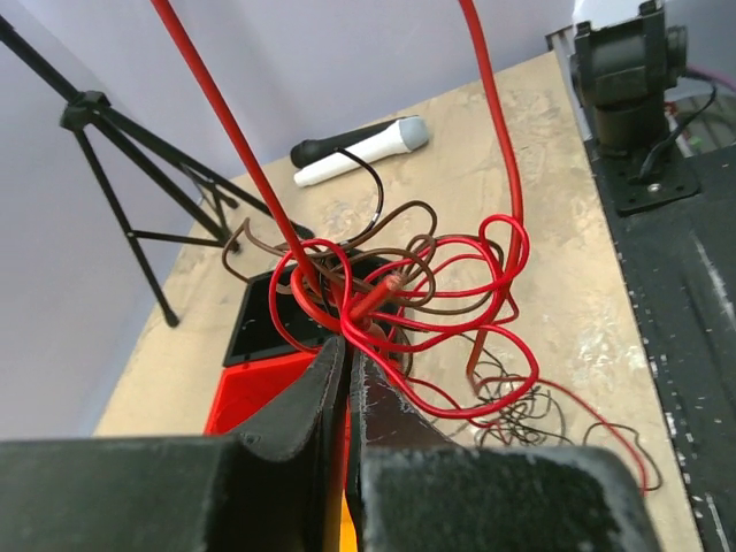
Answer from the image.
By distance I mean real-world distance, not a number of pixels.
What's the distance between point (304, 92) and point (312, 342)? A rough figure will do.
Answer: 500 millimetres
Can you tell if point (299, 412) is closer to the camera than point (312, 342)? Yes or no?
Answer: yes
Given point (18, 155) and point (638, 508), return the one closer to the camera.
Answer: point (638, 508)
